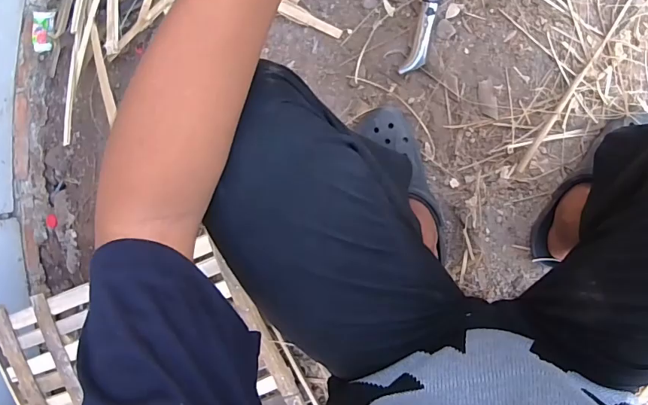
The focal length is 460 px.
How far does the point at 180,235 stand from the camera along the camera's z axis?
0.890 ft

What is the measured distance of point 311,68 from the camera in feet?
2.513

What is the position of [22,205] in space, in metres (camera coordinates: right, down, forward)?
(-0.727, 0.021, 0.937)

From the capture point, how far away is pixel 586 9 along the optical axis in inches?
23.72

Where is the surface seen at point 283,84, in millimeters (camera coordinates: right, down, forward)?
(-28, -79, 308)

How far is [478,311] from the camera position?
480mm

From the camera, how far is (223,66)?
225mm

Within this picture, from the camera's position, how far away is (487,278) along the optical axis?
0.695 meters

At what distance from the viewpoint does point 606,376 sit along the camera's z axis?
0.343 meters

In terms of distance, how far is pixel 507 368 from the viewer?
340 mm

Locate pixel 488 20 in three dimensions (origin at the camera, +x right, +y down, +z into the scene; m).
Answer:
(0.254, -0.288, 0.656)

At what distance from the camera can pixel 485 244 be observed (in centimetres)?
69.4
